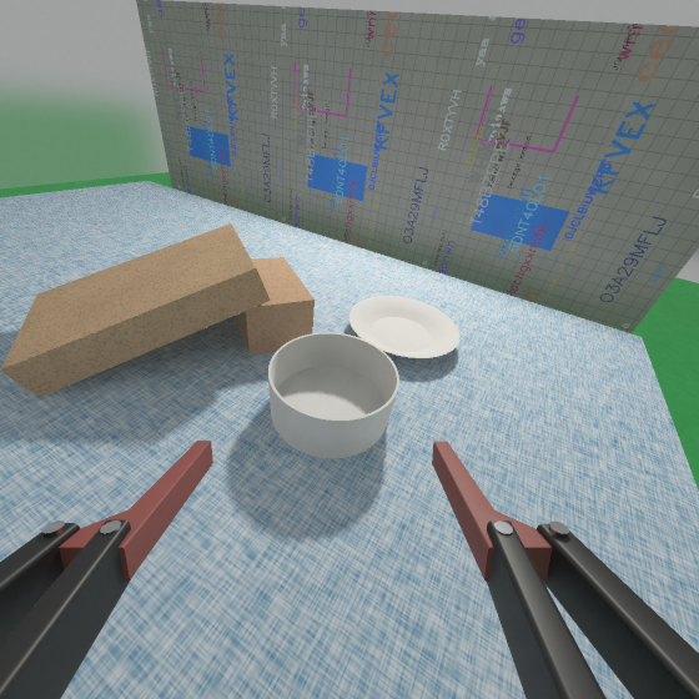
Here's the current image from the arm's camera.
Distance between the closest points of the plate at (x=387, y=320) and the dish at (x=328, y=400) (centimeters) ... 3.7
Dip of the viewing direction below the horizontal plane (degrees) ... 37
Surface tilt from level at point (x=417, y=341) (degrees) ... 0
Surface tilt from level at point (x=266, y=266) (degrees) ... 0
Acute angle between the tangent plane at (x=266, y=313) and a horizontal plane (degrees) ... 90
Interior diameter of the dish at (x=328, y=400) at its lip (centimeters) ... 11.6
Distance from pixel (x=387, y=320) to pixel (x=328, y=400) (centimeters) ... 18.9
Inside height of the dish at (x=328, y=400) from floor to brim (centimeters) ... 4.4
